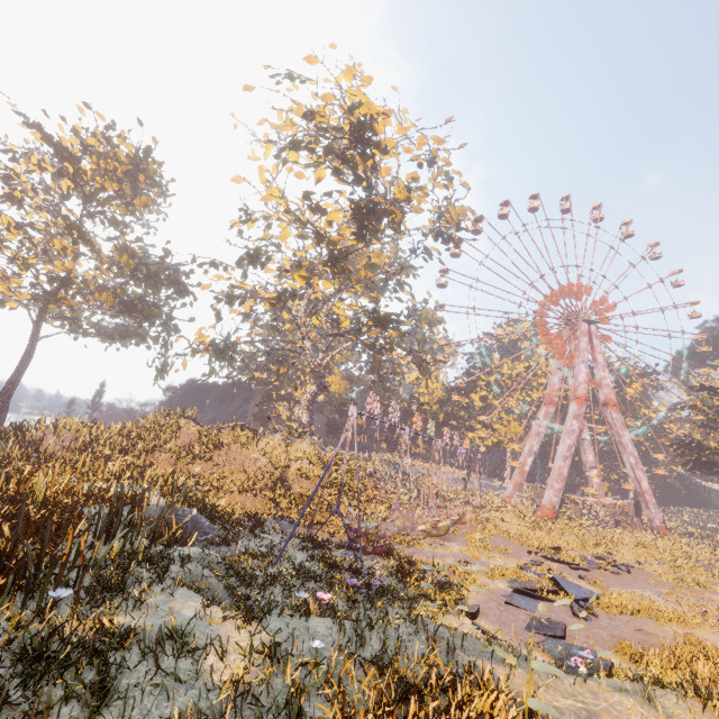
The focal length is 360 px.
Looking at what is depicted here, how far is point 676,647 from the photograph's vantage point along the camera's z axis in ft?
33.0

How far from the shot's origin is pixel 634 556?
25906 millimetres

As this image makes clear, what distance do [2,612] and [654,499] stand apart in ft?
186

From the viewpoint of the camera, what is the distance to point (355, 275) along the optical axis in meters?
32.9

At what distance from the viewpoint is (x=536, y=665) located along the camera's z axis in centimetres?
362

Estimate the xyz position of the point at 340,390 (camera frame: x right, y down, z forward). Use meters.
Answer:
(-3.24, 5.39, 62.75)

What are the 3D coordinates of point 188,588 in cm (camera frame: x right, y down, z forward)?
(-345, 460, 723)

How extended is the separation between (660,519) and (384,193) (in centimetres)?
4829

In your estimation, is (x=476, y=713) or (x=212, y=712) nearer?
(x=212, y=712)

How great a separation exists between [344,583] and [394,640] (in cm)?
607

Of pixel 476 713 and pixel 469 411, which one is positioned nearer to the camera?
pixel 476 713

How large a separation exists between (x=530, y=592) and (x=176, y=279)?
1749 inches

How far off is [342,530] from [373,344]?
22341 millimetres

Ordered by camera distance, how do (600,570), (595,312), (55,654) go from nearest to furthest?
(55,654)
(600,570)
(595,312)

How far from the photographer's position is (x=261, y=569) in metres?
12.0

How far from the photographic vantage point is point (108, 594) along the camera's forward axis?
6.36m

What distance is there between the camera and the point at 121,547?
8.00 metres

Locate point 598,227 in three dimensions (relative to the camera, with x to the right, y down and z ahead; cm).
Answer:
(3729, -2062, 5616)

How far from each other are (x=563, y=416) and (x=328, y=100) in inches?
3053

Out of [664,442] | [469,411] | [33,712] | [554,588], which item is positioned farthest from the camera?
[664,442]

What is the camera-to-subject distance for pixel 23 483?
461 inches

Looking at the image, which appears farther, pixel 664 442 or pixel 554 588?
pixel 664 442

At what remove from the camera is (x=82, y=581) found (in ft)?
20.6
